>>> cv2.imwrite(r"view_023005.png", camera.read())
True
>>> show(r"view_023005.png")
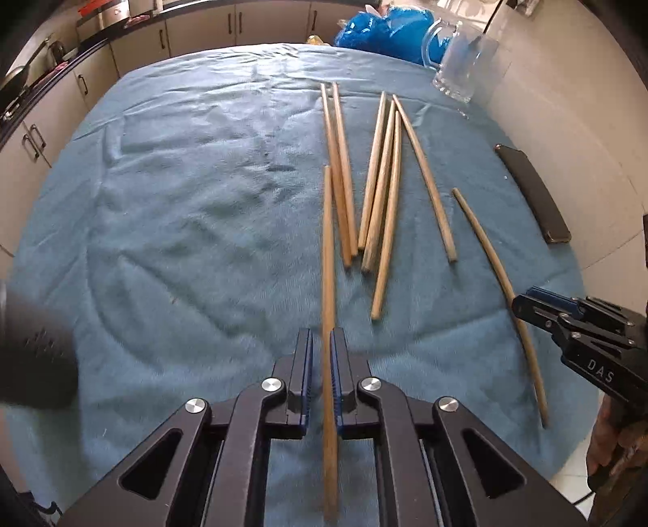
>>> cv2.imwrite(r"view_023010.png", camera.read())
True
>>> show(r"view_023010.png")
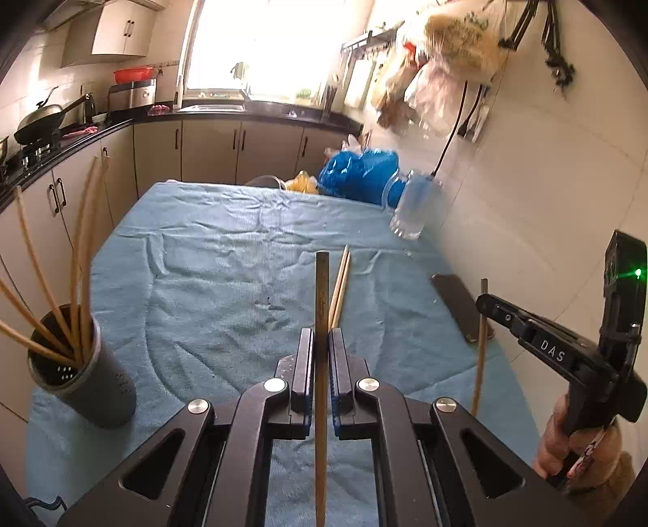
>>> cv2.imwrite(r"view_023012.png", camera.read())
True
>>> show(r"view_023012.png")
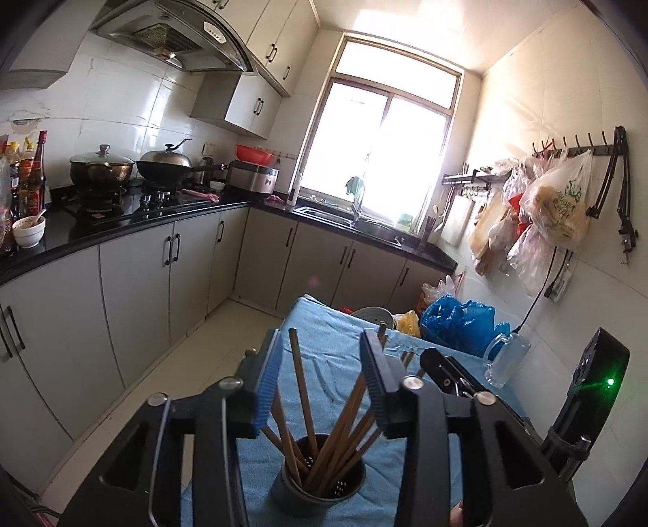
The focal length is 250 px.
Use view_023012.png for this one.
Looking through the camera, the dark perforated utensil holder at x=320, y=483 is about 187mm away.
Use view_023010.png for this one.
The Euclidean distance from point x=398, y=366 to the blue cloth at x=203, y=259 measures 316mm.
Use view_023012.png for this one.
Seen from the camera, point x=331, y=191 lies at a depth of 2120mm.
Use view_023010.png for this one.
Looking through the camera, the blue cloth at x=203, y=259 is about 348mm away.
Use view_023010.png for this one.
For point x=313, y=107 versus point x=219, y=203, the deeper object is point x=313, y=107.
